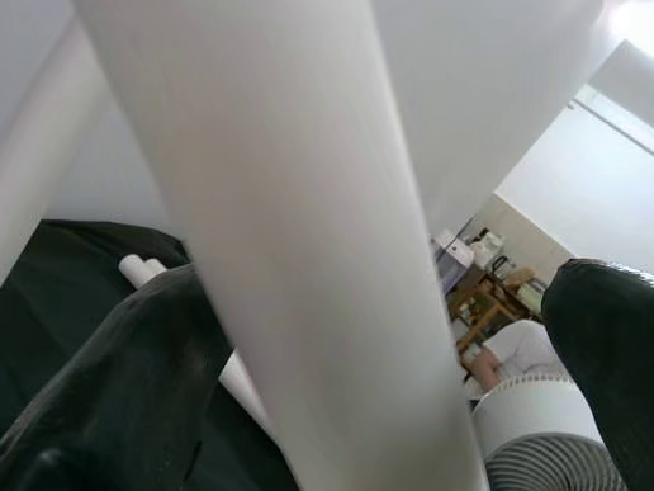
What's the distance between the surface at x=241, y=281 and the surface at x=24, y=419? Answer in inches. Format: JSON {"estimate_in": 1.2}
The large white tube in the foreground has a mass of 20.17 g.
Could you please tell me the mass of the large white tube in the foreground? The large white tube has a mass of 20.17 g.
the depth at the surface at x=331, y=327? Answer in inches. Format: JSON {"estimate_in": 2.7}
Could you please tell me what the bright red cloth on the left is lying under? The cloth is black, not red.
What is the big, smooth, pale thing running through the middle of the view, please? A white tube or pole.
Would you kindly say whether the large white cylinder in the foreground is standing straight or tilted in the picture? It is tilted.
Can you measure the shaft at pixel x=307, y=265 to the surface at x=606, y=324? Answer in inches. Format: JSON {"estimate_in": 1.9}
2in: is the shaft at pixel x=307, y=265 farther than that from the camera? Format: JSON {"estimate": true}
